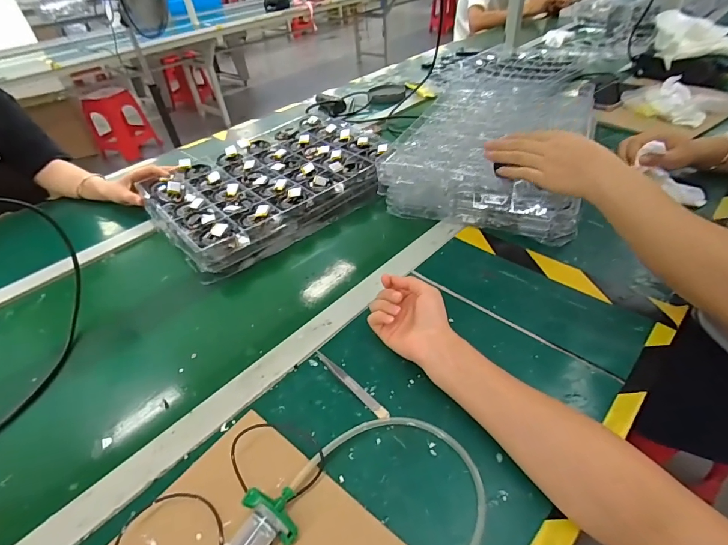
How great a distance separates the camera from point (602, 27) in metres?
1.533

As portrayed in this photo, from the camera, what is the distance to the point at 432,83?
1118mm

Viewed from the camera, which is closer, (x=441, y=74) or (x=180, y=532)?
(x=180, y=532)

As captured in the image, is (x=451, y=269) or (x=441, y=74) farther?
(x=441, y=74)

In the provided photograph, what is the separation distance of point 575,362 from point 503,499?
6.91 inches

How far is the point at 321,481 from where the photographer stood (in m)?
0.346

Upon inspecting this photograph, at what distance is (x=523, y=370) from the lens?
420 millimetres

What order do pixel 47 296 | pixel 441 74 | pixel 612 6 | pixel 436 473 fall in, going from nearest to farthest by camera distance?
pixel 436 473, pixel 47 296, pixel 441 74, pixel 612 6

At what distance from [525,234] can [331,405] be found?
1.243ft

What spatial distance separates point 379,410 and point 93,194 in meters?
0.739

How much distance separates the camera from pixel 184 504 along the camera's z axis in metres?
0.340

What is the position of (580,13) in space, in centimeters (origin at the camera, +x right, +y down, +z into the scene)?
(93.5, -112.0, 164.4)

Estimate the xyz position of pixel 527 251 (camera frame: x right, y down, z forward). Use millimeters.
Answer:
(240, -30, 559)

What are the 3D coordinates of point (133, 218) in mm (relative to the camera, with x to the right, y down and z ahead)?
(-502, -117, 827)

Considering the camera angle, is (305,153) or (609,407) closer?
(609,407)

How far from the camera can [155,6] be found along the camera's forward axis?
192.4 cm

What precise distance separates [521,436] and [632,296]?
292 millimetres

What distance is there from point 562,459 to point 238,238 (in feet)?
1.620

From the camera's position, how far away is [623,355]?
0.420 metres

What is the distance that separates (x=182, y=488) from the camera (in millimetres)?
351

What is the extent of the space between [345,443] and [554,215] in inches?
16.35

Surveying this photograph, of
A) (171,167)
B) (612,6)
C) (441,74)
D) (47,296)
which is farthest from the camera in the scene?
(612,6)

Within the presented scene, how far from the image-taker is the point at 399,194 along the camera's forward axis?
0.653 metres
